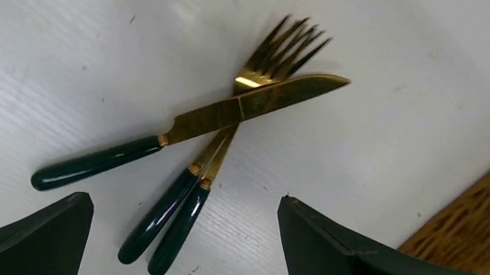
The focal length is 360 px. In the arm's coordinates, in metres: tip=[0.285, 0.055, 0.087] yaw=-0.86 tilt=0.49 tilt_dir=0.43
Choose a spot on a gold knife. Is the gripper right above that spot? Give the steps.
Gold knife: at (206, 118)
Going straight down, the gripper lands at: (170, 142)
Error right in the picture ≈ 0.022 m
Error up in the picture ≈ 0.014 m
Picture right, in the arm's axes = (cos(yaw), sin(yaw)) = (cos(-0.86), sin(-0.86)) = (0.652, -0.758)
Picture up, in the arm's axes = (-sin(yaw), cos(yaw)) = (0.758, 0.652)
Move = error right × picture right + error up × picture up = 0.022 × (0.652, -0.758) + 0.014 × (0.758, 0.652) = (0.025, -0.008) m
Goal = tip + move = (0.285, 0.055) + (0.025, -0.008) = (0.310, 0.047) m
Distance to move = √(0.025² + (-0.008)²) = 0.026 m
Lined up (within 0.02 m)? 0.026 ≥ 0.02, so no
